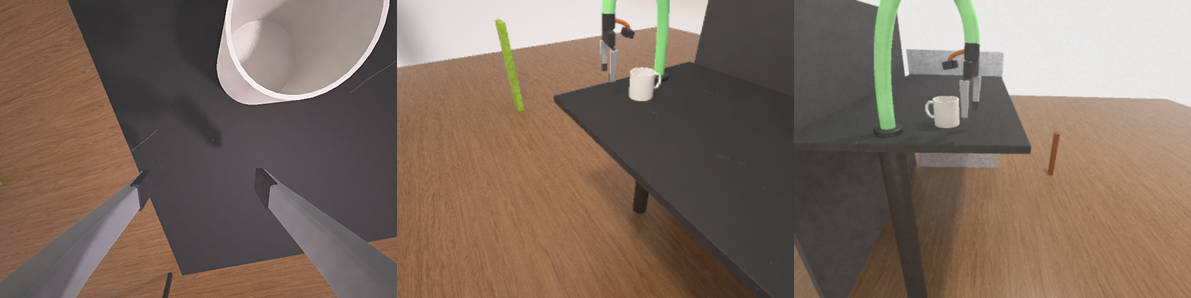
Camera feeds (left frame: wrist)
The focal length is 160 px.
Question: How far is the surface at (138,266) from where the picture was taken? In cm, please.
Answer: 143.3

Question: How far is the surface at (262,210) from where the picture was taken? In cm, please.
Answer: 22.6

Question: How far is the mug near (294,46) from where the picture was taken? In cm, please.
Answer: 17.0

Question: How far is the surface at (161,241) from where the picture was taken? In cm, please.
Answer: 135.0

